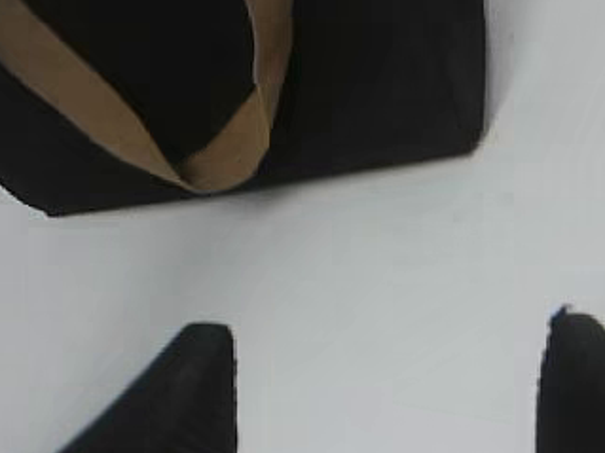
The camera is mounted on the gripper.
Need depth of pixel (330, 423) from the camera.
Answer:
452 mm
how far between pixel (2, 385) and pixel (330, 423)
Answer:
184 mm
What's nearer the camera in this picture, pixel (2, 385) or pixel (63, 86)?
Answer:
pixel (63, 86)
